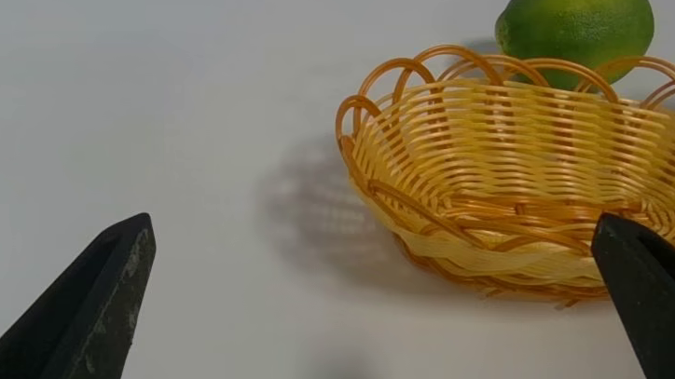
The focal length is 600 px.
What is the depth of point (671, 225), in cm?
24.7
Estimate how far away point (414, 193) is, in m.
0.26
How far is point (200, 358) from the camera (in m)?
0.22
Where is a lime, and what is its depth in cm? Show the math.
Pixel: (574, 19)
Opposite edges: (509, 2), (654, 22)
Apparent size = √((654 - 509)² + (22 - 2)²) = 146 px
Real size ≈ 7.5 cm
Distance from the camera = focal length · real size / apparent size = 600 · 7.5 / 146 = 30.8 cm
